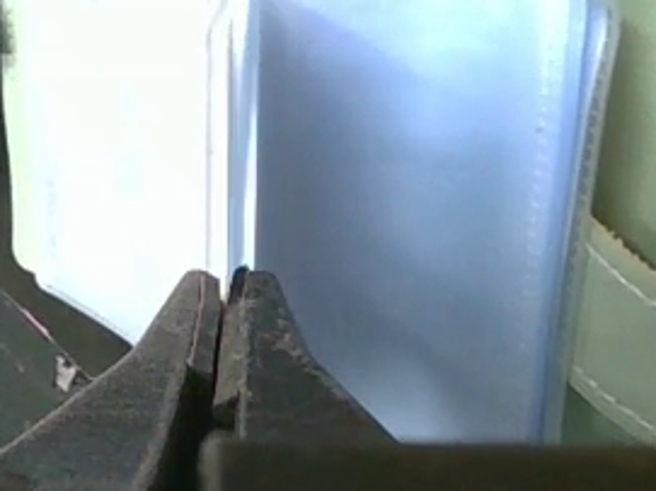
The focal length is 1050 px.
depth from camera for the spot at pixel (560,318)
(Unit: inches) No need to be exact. Its depth is about 5 inches.
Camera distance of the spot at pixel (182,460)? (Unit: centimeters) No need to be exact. Close to 8 centimeters.
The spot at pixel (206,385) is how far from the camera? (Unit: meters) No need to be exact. I'd say 0.11 meters.
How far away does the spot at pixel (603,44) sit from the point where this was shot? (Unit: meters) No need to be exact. About 0.12 meters from the camera.
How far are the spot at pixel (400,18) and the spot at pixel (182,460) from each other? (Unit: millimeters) Somewhere around 78 millimeters.
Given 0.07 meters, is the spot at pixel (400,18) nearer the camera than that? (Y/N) N
